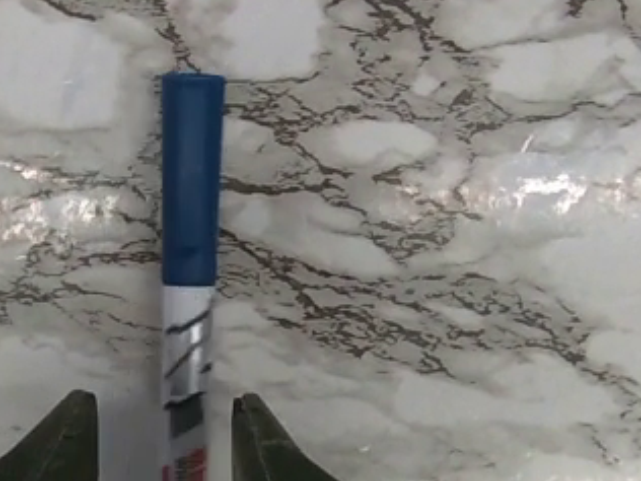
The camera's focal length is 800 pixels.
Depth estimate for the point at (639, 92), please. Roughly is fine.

18 cm

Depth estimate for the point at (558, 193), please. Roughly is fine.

17 cm

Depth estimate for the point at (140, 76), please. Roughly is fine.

16 cm

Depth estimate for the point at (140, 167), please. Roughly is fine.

16 cm

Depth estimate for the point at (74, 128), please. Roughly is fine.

16 cm

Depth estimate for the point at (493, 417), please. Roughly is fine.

17 cm

